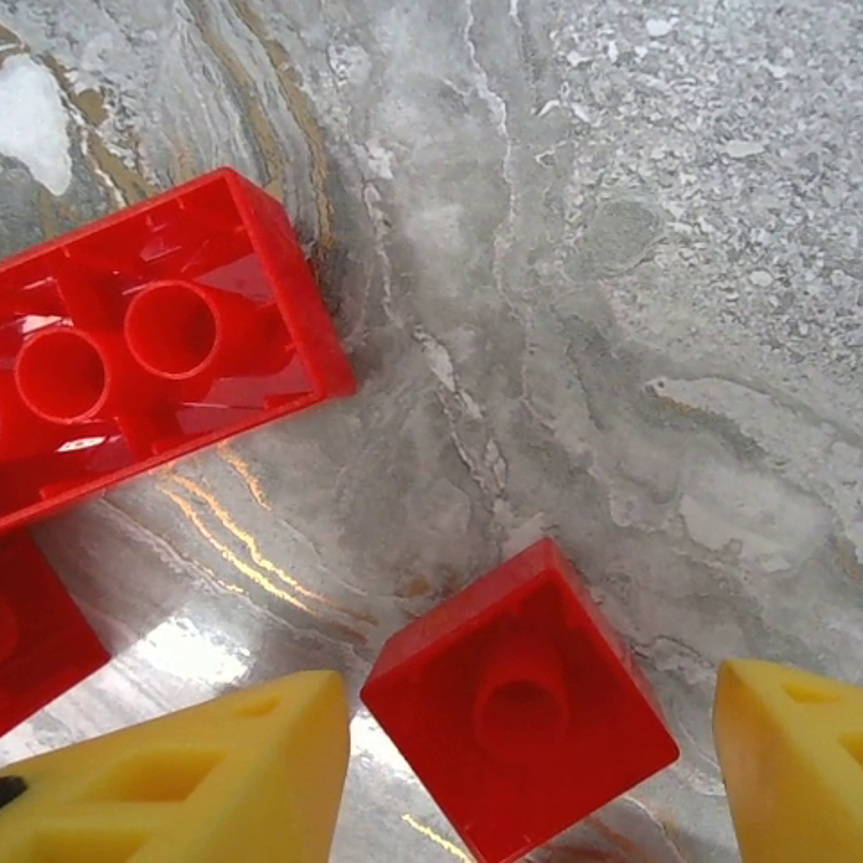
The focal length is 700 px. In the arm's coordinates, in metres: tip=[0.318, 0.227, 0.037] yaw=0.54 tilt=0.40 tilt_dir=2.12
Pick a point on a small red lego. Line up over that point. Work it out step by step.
Small red lego: at (520, 703)
Where the gripper would land: (529, 698)
Gap right in the picture ≈ -0.001 m
Gap up in the picture ≈ 0.001 m
Picture right, in the arm's axes = (cos(yaw), sin(yaw)) = (cos(0.54), sin(0.54)) = (0.858, 0.514)
Picture up, in the arm's axes = (-sin(yaw), cos(yaw)) = (-0.514, 0.858)
Move = gap right · picture right + gap up · picture up = -0.001 · (0.858, 0.514) + 0.001 · (-0.514, 0.858) = (-0.001, 0.000) m
New position = tip + move = (0.318, 0.227) + (-0.001, 0.000) = (0.317, 0.227) m
Distance to move = √((-0.001)² + 0.000²) = 0.001 m
Lined up already (within 0.02 m)? 0.001 < 0.02, so yes
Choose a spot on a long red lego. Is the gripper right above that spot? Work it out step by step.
Long red lego: at (126, 369)
Where the gripper would land: (529, 698)
Gap right in the picture ≈ -0.052 m
Gap up in the picture ≈ 0.045 m
Picture right, in the arm's axes = (cos(yaw), sin(yaw)) = (cos(0.54), sin(0.54)) = (0.858, 0.514)
Picture up, in the arm's axes = (-sin(yaw), cos(yaw)) = (-0.514, 0.858)
Move = gap right · picture right + gap up · picture up = -0.052 · (0.858, 0.514) + 0.045 · (-0.514, 0.858) = (-0.068, 0.012) m
New position = tip + move = (0.318, 0.227) + (-0.068, 0.012) = (0.250, 0.239) m
Distance to move = √((-0.068)² + 0.012²) = 0.069 m
Lined up (within 0.02 m)? 0.069 ≥ 0.02, so no
